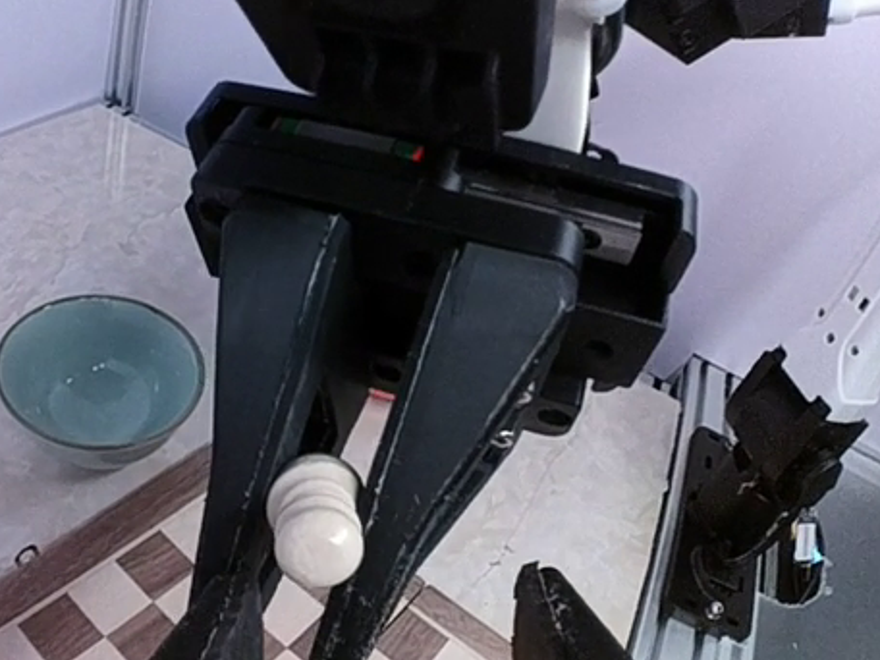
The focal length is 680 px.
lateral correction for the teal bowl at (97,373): Left.
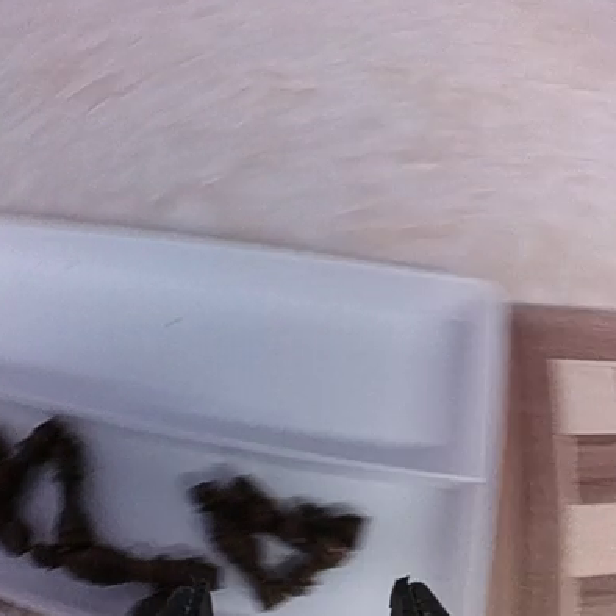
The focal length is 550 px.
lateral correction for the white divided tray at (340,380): Right.
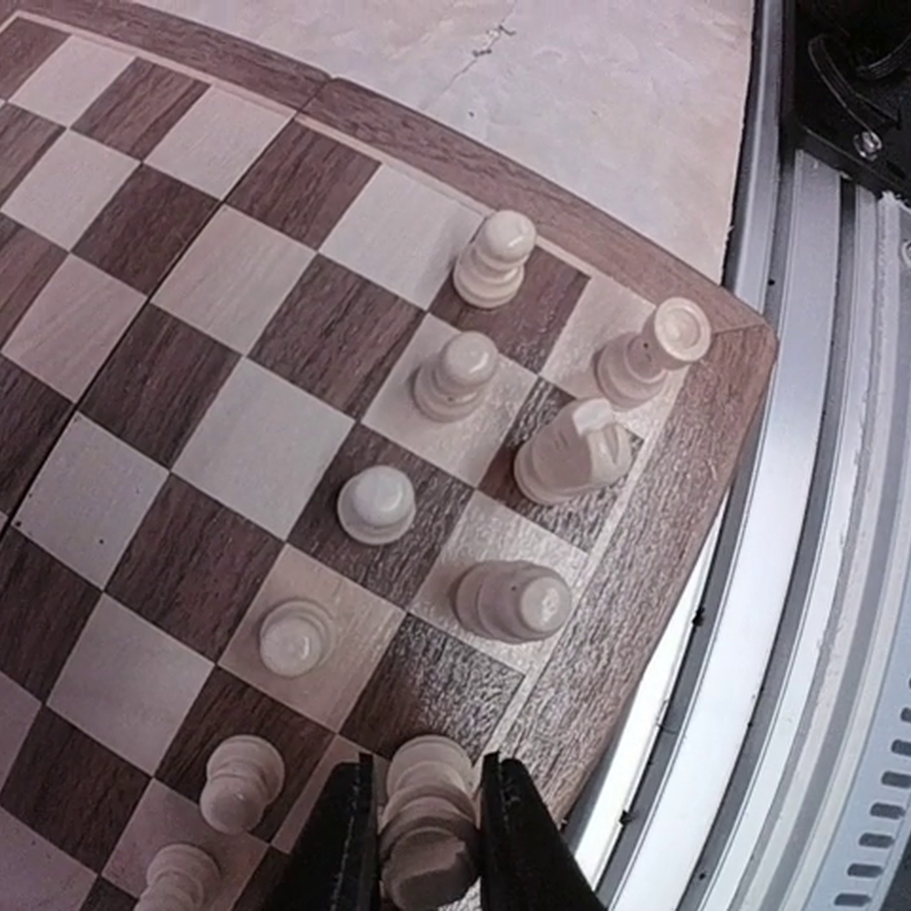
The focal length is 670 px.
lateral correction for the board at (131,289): Left.
